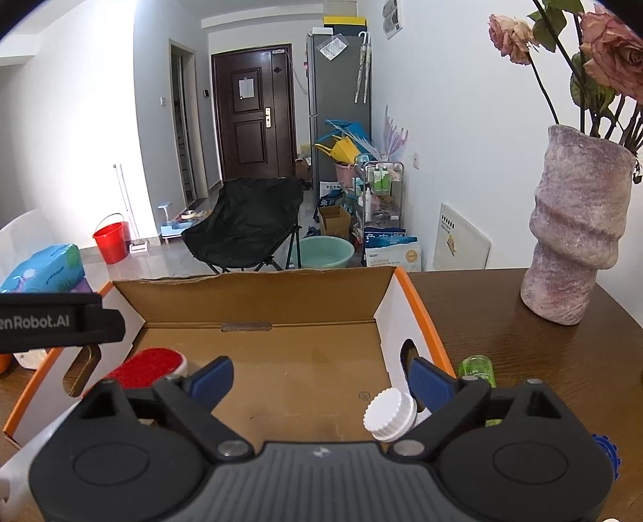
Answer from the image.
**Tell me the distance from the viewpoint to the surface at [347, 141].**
2.14 meters.

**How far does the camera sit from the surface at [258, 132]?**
3.78 meters.

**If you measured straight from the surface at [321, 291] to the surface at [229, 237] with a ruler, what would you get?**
1.27 meters.

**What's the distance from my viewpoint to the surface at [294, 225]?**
1.38 meters.

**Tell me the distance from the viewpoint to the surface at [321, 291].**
0.29 meters.

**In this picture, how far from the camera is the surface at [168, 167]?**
2.50 meters.

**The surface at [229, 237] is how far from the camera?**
1.45 meters.

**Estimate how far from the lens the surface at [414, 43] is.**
1.13 meters.

